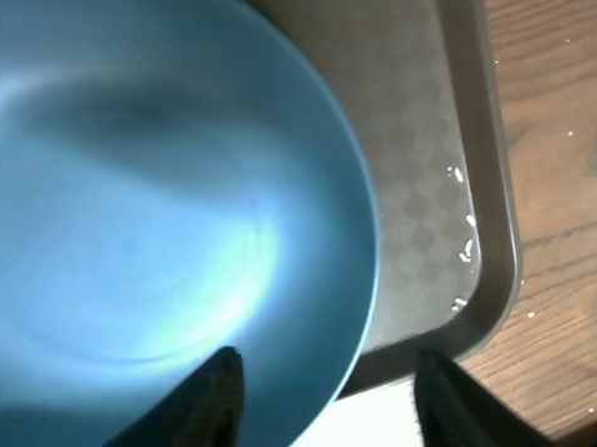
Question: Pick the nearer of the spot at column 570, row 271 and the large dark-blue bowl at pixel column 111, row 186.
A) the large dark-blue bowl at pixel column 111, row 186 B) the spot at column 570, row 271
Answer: A) the large dark-blue bowl at pixel column 111, row 186

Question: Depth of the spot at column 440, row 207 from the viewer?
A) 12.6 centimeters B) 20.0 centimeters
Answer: B) 20.0 centimeters

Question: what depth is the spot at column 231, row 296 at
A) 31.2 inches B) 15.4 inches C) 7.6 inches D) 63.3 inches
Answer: C) 7.6 inches

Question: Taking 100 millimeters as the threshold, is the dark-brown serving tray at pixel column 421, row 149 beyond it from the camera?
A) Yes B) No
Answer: A) Yes

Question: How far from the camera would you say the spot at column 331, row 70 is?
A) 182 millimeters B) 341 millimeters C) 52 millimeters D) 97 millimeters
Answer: A) 182 millimeters

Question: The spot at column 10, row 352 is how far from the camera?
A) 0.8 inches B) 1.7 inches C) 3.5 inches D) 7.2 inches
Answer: D) 7.2 inches

